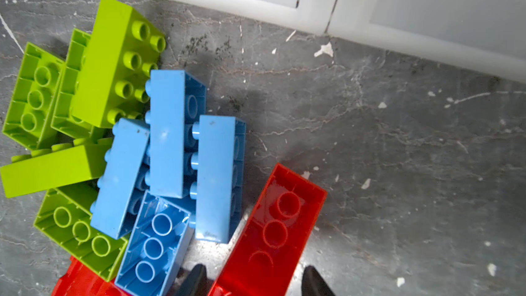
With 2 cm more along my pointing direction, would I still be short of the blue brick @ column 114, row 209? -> yes
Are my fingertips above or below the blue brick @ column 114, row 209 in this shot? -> below
